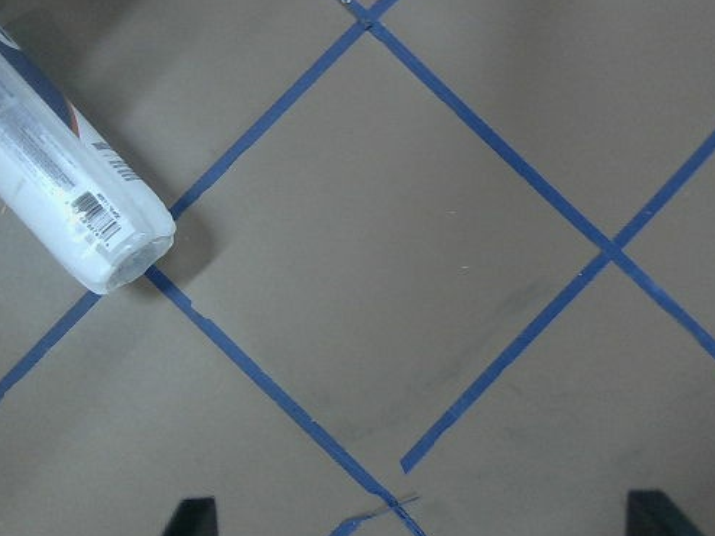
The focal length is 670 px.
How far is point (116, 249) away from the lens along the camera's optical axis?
16.27 inches

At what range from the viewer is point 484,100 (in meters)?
0.484

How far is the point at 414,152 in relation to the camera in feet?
1.586

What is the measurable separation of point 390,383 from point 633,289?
18.6 cm

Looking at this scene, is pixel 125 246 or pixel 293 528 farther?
pixel 293 528

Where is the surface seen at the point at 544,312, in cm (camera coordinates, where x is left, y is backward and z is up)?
(-13.4, -47.8, -3.2)

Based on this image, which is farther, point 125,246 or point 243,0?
point 243,0

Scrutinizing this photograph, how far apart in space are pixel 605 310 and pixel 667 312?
4.5 cm

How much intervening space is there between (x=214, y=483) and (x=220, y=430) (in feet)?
0.121

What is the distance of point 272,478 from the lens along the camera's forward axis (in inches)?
18.77

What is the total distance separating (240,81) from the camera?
0.487m

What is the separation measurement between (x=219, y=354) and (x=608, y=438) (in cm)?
28.3

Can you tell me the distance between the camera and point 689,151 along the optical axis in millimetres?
481

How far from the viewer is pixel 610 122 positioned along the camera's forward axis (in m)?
0.483

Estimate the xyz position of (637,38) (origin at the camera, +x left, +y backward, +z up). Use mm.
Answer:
(-203, -484, 167)

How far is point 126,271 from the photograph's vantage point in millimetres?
437

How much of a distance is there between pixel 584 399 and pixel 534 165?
17.0 centimetres

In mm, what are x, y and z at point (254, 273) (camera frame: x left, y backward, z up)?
(74, -482, -4)

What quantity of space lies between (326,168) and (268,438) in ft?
0.644

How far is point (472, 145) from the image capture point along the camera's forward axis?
1.585 ft

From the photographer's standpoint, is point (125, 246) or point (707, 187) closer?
point (125, 246)
